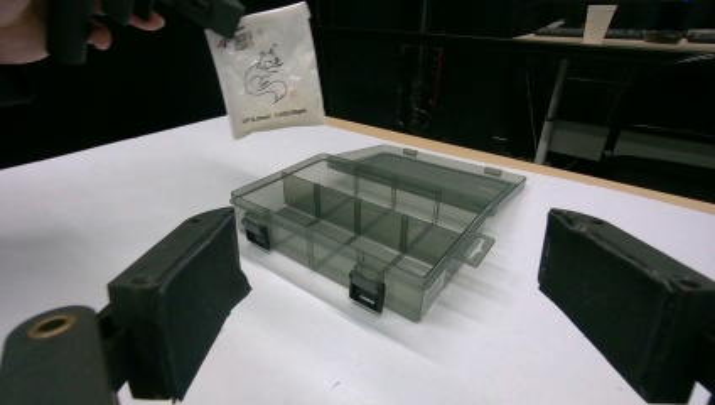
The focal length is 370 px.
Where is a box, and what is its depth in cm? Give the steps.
Position in the image: (373, 213)
Edge pixels: (233, 194), (487, 251)
Apparent span = sqrt((487 - 233)**2 + (251 - 194)**2) = 260 px
Real span ~ 22.1 cm
Distance = focal length * real span / apparent span = 370 * 22.1 / 260 = 31.5 cm
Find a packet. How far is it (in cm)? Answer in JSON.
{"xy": [263, 59], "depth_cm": 26.4}
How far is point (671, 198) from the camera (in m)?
0.448
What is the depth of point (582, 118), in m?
1.727
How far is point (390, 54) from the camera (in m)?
2.012
